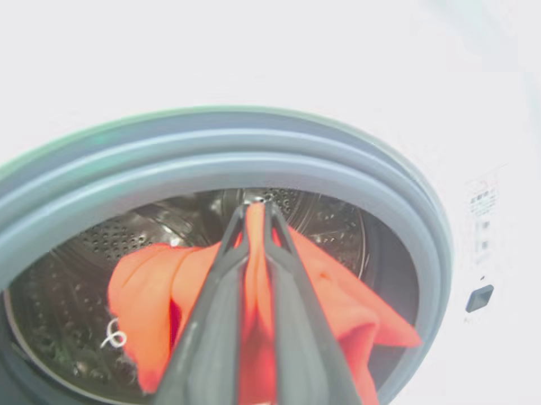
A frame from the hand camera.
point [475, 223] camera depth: 184 millimetres
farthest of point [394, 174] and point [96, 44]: point [394, 174]
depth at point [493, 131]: 150 millimetres
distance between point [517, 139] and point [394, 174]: 83 millimetres
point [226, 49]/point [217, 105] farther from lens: point [217, 105]
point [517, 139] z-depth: 156 millimetres
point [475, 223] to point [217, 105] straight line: 179 millimetres
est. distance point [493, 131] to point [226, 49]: 147 millimetres
